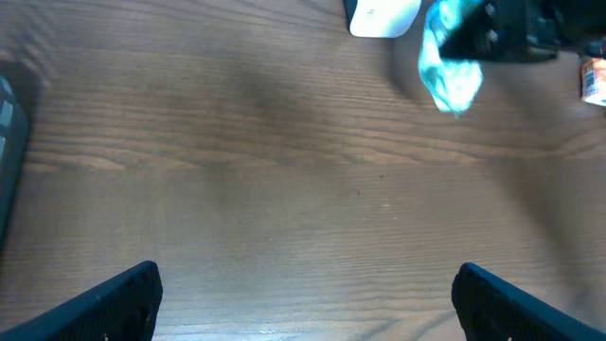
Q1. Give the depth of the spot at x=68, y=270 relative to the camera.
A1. Looks like 286mm.

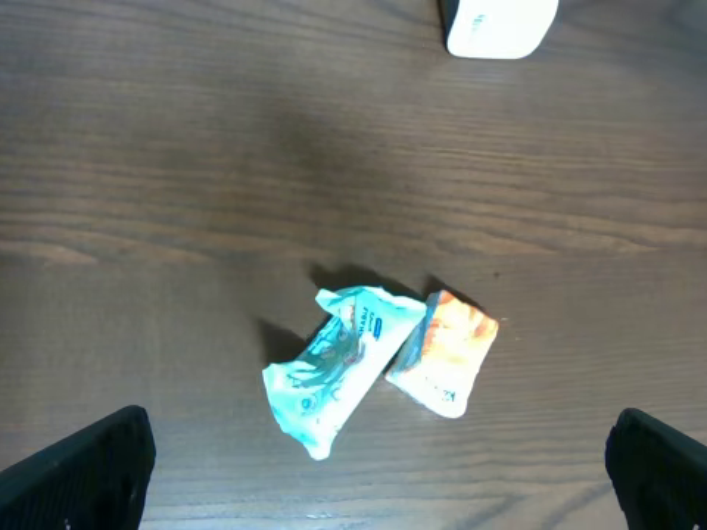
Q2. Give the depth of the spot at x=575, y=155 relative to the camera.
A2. Looks like 421mm.

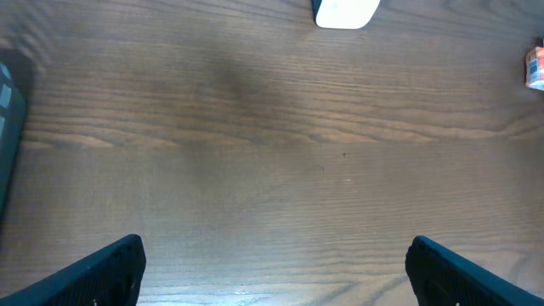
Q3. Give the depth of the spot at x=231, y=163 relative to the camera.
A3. Looks like 344mm.

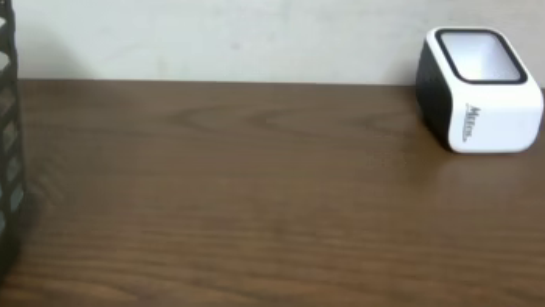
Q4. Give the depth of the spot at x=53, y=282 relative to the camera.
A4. Looks like 320mm.

